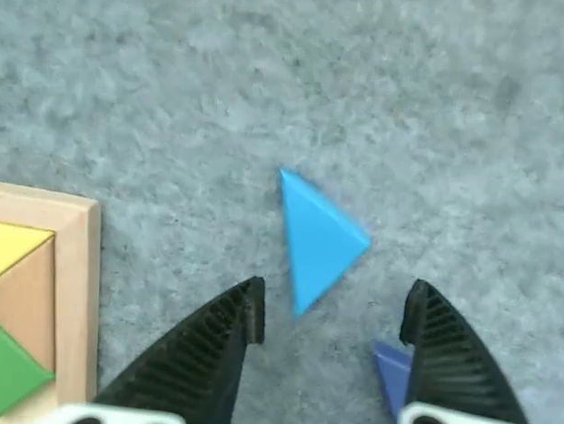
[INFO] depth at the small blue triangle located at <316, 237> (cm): 12.0
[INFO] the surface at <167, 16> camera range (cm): 11.3
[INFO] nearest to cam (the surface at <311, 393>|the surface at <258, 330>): surface at <258, 330>
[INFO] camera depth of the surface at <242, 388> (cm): 14.8
